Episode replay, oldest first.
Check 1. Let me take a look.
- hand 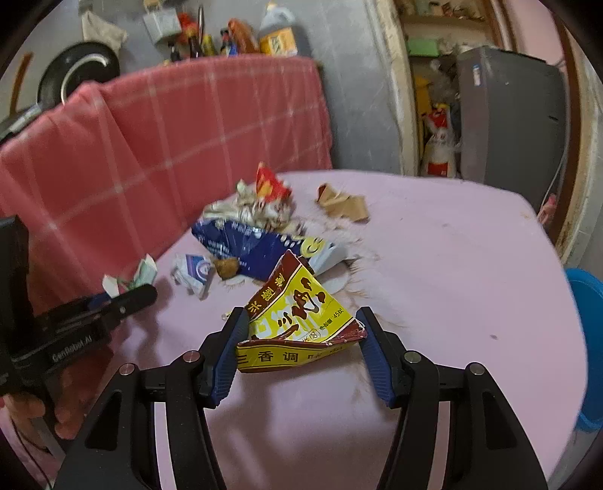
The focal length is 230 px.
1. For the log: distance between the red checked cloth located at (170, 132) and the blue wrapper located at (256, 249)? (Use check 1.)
209 millimetres
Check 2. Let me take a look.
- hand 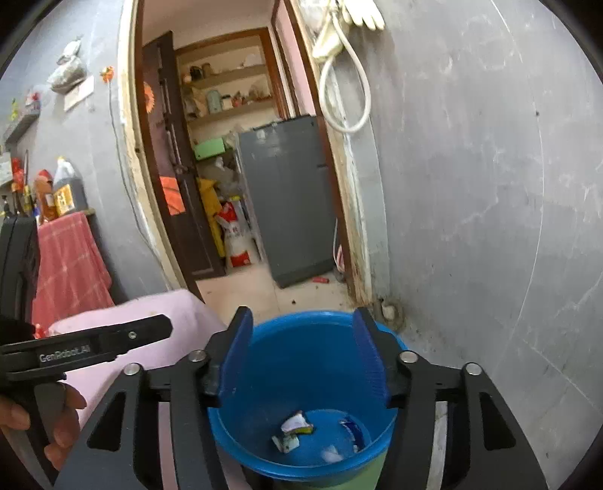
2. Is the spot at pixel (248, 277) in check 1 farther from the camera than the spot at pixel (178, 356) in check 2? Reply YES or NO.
NO
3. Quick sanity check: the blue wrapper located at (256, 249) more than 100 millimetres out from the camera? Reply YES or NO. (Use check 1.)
YES
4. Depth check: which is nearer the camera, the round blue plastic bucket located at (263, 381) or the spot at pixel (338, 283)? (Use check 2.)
the round blue plastic bucket located at (263, 381)
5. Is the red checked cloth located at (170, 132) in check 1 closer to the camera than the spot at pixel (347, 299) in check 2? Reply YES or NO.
YES
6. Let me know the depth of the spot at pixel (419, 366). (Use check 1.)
68 millimetres
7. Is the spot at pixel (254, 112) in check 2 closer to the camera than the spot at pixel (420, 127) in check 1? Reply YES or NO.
NO
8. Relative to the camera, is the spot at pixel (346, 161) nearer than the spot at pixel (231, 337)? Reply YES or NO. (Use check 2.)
NO
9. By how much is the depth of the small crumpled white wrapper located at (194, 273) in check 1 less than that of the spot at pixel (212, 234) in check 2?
1383 millimetres
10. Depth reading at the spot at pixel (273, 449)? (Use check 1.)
85 millimetres
